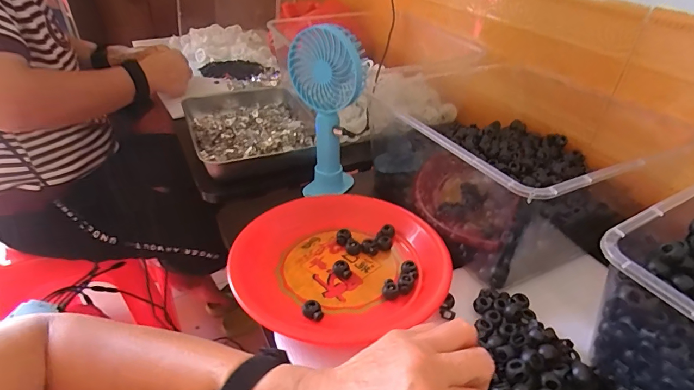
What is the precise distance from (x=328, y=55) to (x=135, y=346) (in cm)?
35.0

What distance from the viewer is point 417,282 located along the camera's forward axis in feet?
1.41

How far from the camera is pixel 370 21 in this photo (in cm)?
87.1

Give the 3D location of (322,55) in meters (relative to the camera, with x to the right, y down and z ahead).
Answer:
(-0.028, -0.163, 0.473)

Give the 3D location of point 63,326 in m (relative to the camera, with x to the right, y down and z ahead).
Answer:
(-0.220, 0.102, 0.315)

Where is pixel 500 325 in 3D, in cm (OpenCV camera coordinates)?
(14.5, 12.3, 38.3)

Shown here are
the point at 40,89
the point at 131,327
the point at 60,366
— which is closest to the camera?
the point at 60,366

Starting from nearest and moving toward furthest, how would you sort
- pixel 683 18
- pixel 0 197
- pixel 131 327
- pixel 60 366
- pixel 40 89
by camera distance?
pixel 60 366, pixel 131 327, pixel 683 18, pixel 40 89, pixel 0 197

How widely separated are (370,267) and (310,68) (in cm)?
25.1

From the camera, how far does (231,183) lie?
0.58 m

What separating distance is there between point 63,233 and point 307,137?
49.2 cm

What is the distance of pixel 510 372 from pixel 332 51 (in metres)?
0.37

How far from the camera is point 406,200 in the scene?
529 mm

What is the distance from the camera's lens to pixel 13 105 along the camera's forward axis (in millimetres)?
560

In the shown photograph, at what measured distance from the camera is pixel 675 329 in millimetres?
292

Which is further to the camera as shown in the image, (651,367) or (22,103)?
(22,103)

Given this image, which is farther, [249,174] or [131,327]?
[249,174]

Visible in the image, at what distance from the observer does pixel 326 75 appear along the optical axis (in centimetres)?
49.5

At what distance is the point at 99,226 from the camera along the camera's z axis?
0.75 m

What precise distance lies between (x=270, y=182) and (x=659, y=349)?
18.74 inches

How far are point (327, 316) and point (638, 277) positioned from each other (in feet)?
0.83

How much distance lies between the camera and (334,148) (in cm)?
55.3

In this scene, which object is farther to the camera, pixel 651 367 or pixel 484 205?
pixel 484 205
